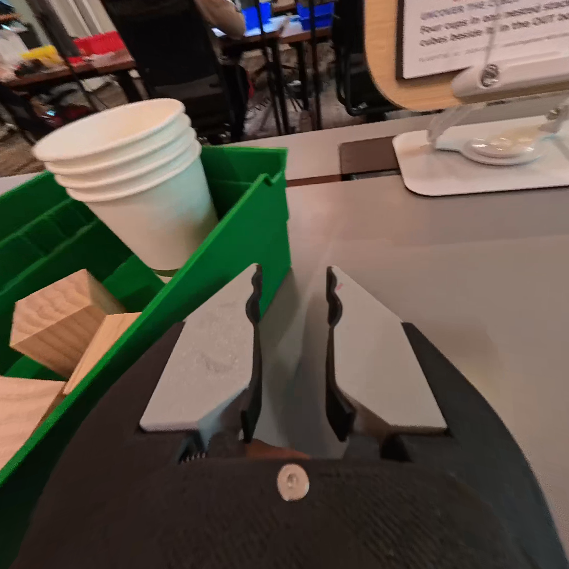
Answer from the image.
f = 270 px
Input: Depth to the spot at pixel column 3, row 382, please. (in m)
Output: 0.159
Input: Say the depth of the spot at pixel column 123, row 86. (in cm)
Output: 216.8
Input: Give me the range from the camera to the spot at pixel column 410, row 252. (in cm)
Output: 24.3
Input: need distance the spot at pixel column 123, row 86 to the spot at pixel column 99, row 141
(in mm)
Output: 2667
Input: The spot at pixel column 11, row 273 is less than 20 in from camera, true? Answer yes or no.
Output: Yes.
